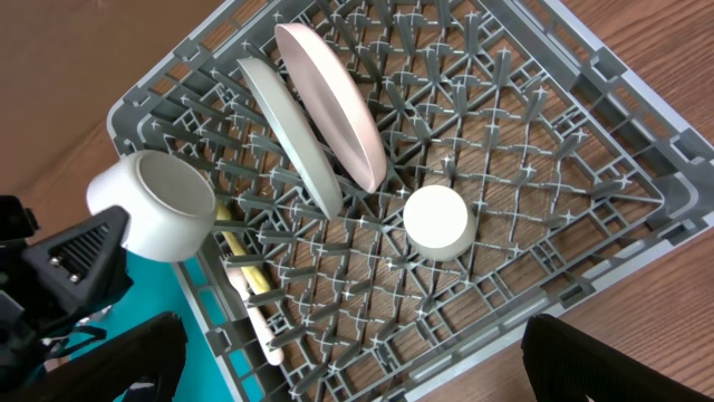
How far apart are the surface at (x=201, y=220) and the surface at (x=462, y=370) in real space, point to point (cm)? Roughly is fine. 28 centimetres
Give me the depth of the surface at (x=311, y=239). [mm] 455 millimetres
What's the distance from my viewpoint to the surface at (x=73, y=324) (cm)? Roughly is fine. 30 centimetres
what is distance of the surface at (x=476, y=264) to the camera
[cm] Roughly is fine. 41 centimetres
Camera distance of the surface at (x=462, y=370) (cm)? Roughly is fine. 32 centimetres
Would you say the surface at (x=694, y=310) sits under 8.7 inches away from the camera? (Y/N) N
